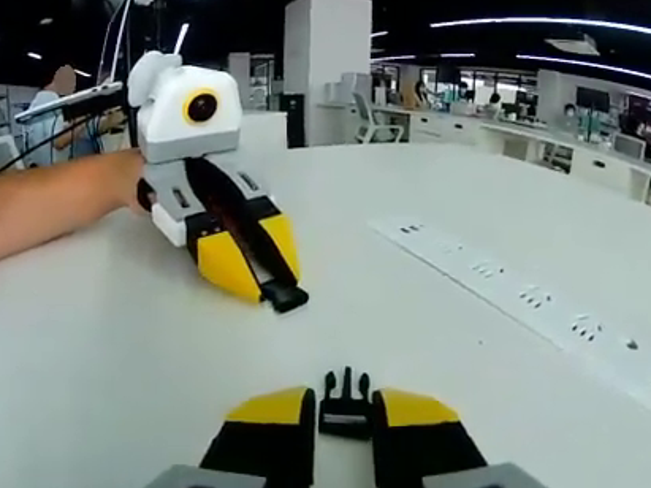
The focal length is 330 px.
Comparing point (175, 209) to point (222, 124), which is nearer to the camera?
point (175, 209)

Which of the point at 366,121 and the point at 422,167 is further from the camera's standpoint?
the point at 366,121

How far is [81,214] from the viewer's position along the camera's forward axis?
0.272 metres

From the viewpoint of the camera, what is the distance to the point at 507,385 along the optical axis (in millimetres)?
124

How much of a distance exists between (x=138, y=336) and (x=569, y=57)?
6.466 m

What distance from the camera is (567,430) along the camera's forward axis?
9.4 centimetres

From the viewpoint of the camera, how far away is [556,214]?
1.098 ft

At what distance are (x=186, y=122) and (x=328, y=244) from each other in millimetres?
141

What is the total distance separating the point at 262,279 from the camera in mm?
200

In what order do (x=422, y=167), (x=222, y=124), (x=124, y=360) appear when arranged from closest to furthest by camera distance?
(x=124, y=360) < (x=222, y=124) < (x=422, y=167)

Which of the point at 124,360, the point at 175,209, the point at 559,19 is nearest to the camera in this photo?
the point at 124,360

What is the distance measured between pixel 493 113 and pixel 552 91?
2.192 meters

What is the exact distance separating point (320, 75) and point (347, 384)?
4.836m

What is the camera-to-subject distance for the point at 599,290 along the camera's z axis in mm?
183

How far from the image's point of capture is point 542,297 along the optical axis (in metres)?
0.184

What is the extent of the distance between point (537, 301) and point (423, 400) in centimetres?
13.2

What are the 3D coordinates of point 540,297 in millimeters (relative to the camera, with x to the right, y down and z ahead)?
(141, 35, 184)

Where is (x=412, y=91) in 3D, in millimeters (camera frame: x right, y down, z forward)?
(915, -1640, 3216)

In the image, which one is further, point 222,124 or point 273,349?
point 222,124

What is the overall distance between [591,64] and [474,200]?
20.317 feet

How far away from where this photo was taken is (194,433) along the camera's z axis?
0.352 ft

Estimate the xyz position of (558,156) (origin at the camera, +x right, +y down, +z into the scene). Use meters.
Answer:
(2.256, -0.870, 2.594)

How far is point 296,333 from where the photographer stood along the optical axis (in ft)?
0.541
